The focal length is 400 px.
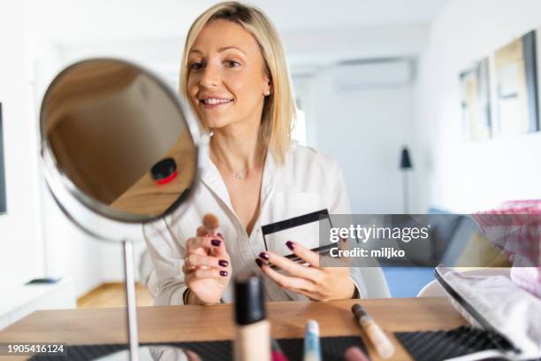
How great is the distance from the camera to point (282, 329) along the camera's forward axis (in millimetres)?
486

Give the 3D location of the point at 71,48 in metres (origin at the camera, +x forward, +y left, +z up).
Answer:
(3.29, 1.66, 1.10)

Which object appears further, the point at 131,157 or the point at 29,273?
the point at 29,273

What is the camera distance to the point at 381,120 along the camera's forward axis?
364cm

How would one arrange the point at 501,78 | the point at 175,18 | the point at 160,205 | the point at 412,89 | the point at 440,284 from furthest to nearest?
the point at 412,89 > the point at 175,18 > the point at 501,78 > the point at 440,284 > the point at 160,205

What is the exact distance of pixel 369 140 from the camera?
3.66m

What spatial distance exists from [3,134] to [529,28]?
7.21 feet

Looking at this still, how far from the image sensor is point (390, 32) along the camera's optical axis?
10.3ft

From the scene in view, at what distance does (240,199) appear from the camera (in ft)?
2.92

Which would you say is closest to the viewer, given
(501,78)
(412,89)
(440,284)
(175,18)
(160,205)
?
(160,205)

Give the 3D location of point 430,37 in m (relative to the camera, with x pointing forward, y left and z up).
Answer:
(3.10, -1.25, 1.12)

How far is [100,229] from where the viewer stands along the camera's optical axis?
0.39 m

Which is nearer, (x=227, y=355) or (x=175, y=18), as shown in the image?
(x=227, y=355)

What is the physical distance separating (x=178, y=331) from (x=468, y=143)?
230 centimetres

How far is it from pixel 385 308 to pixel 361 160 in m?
3.22

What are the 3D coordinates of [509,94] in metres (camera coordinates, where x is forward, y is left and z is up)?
(1.76, -1.07, 0.38)

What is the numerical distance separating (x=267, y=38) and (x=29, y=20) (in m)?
2.47

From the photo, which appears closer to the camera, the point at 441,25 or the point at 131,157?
the point at 131,157

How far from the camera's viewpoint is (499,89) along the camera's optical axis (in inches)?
74.4

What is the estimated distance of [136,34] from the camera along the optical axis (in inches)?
119

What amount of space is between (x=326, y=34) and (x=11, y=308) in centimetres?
274

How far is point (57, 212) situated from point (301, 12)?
2288 mm

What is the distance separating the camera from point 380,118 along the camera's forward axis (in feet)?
11.9
